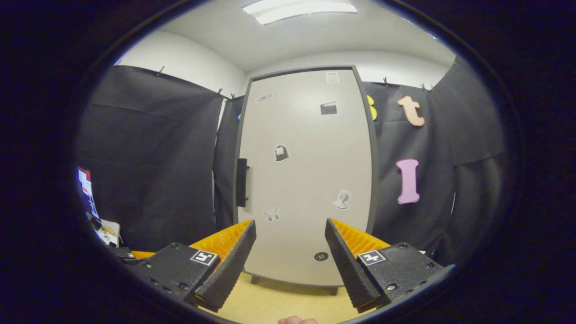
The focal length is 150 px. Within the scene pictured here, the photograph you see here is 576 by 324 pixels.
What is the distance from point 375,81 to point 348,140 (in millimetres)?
1091

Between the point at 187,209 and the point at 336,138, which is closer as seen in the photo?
the point at 336,138

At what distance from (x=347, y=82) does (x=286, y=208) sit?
456 millimetres

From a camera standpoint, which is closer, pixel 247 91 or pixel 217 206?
pixel 247 91

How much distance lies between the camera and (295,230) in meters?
0.345

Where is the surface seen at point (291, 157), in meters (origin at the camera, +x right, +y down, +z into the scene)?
(0.006, -0.024, 0.368)

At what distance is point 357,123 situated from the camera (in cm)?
32.4

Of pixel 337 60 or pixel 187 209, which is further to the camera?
pixel 337 60

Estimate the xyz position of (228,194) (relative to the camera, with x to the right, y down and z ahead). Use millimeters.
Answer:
(-486, 266, 1054)

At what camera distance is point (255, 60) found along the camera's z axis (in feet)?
4.977

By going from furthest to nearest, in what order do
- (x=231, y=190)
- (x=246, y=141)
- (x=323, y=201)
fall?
(x=231, y=190), (x=246, y=141), (x=323, y=201)

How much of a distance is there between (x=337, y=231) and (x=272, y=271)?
1.394ft

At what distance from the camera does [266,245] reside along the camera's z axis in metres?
0.366

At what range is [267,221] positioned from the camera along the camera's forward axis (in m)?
0.370

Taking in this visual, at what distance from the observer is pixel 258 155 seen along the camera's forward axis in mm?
399

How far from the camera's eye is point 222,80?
4.745ft

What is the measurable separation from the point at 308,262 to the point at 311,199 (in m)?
0.225

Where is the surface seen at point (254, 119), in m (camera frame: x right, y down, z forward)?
(-0.110, -0.164, 0.426)

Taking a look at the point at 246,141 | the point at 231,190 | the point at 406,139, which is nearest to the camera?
the point at 246,141

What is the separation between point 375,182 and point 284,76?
0.482 metres

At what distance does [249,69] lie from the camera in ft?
5.515

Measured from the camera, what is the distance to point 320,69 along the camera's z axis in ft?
1.258

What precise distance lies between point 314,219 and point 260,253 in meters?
0.228
